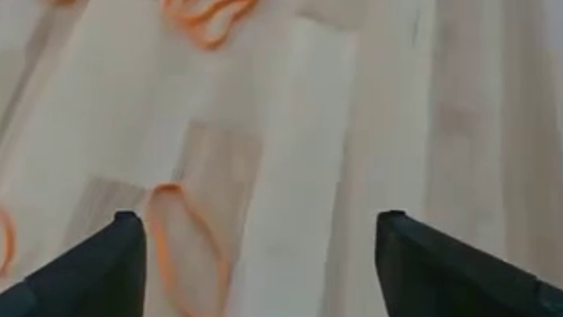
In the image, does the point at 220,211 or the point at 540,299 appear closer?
the point at 540,299

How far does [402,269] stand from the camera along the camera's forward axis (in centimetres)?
9.7

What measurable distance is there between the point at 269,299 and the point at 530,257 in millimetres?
139

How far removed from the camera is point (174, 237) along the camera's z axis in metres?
0.271

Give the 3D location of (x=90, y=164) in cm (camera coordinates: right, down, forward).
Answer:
(-10.3, 0.3, 28.2)

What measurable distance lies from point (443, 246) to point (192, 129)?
0.224m

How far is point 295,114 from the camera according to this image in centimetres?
31.6

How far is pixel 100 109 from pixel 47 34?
66 millimetres

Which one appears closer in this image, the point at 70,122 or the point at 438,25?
the point at 70,122

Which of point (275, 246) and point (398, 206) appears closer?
point (275, 246)

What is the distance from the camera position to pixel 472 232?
0.981 feet

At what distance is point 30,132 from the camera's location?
28.5 centimetres

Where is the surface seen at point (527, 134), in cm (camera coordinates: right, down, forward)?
(14.2, -1.5, 33.4)

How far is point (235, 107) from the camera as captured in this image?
312mm

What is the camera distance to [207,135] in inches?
11.84

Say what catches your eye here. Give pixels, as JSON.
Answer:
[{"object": "orange rubber band", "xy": [189, 272]}]

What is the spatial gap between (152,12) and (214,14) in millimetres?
40

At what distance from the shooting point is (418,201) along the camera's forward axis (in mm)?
303
